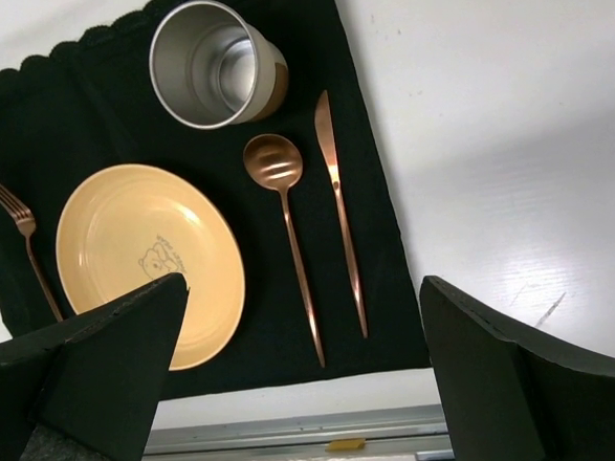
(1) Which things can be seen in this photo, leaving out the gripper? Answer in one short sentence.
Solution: A metal cup, a plate, a fork, a spoon, a knife and a dark cloth on a white table are in view.
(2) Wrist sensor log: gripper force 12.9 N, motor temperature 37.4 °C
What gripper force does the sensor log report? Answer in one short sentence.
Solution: The gripper force is 12.9 N.
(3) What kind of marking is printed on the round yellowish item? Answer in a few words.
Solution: A small bear line drawing
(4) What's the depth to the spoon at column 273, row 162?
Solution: 33.8 cm
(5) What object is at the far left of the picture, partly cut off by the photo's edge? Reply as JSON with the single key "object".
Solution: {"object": "fork"}
